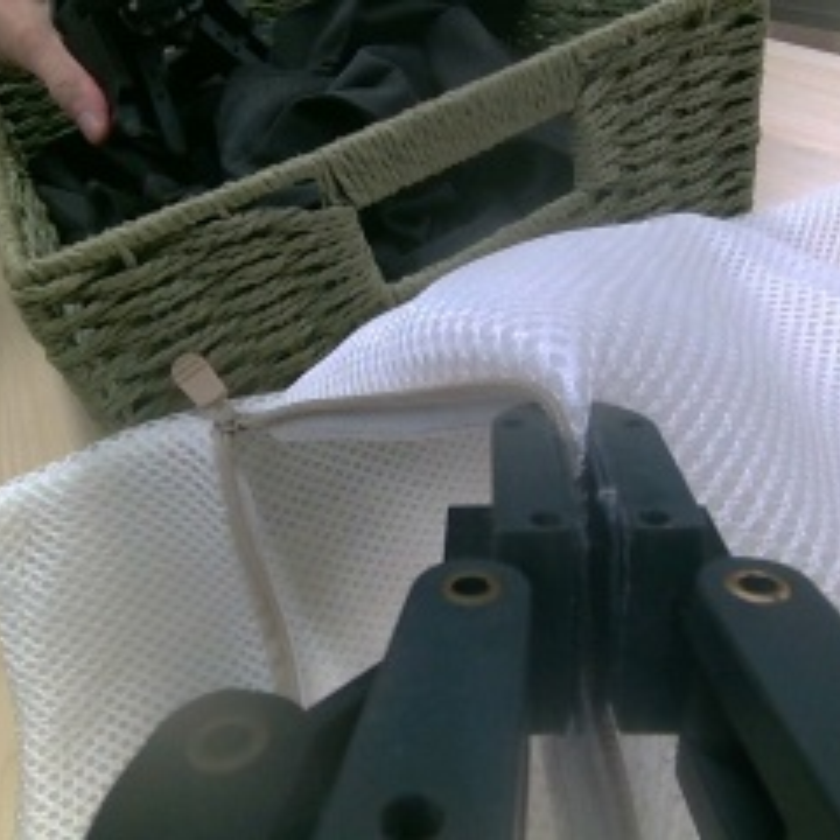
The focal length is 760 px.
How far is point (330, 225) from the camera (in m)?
0.218
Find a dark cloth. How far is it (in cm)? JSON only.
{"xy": [369, 57], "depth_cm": 32.1}
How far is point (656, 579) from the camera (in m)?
0.079
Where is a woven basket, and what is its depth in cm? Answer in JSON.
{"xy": [236, 281], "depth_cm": 21.1}
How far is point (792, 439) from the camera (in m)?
0.165
